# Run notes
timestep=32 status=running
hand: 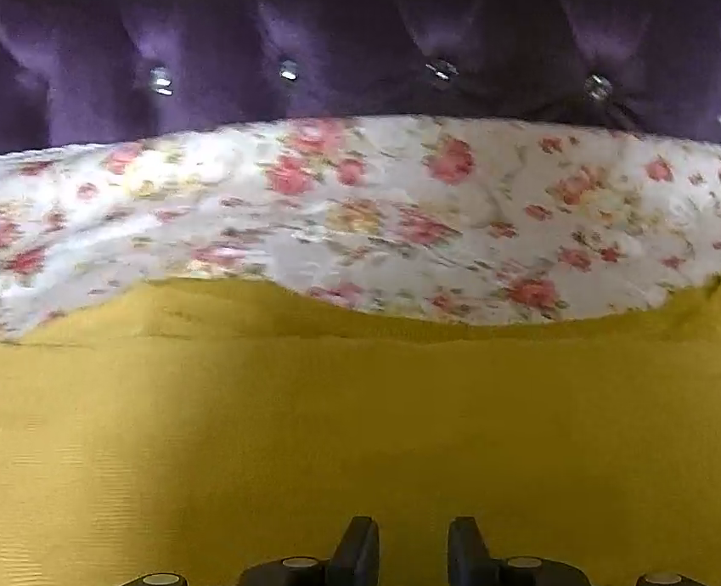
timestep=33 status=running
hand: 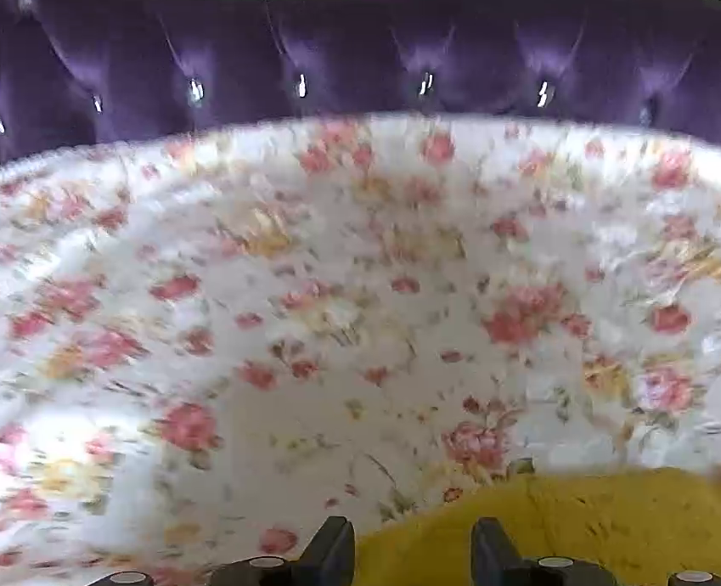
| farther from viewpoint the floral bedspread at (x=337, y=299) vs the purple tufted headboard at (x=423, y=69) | the purple tufted headboard |
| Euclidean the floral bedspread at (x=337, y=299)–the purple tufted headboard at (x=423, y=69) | 0.260 meters |
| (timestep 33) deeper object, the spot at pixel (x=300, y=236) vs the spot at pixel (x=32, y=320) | the spot at pixel (x=300, y=236) |
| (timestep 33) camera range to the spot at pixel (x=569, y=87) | 0.474 meters |
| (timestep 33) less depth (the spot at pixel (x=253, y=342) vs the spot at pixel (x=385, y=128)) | the spot at pixel (x=253, y=342) |
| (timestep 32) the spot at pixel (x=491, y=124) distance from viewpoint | 0.331 meters |
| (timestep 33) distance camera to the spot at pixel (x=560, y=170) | 0.439 meters |
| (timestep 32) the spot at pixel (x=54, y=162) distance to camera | 0.362 meters |
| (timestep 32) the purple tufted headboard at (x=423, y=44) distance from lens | 0.368 meters |
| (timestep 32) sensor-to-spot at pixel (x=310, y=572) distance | 0.096 meters |
